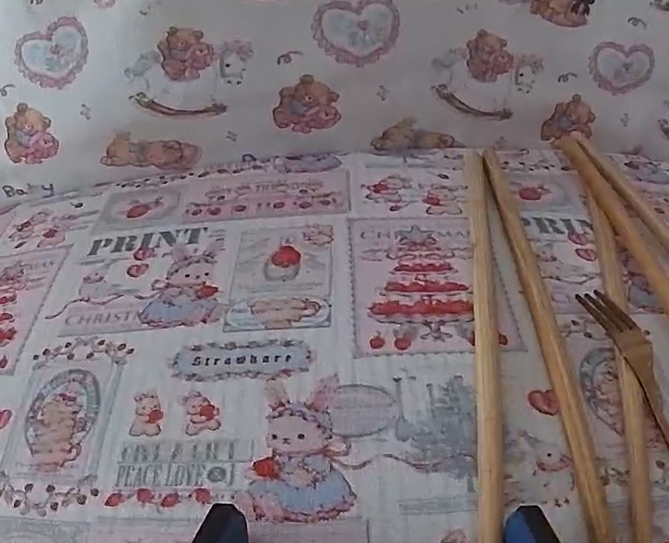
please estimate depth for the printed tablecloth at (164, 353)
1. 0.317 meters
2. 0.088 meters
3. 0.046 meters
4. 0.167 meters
4. 0.167 meters
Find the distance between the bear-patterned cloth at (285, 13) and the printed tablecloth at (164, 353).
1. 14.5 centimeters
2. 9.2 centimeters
1. 14.5 centimeters
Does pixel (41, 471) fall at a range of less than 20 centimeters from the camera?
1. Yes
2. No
1. Yes
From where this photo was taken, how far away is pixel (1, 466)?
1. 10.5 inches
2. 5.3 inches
2. 5.3 inches
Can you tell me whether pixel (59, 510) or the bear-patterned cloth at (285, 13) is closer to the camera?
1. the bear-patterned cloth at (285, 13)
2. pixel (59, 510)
2. pixel (59, 510)
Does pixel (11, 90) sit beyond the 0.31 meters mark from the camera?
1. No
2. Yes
1. No
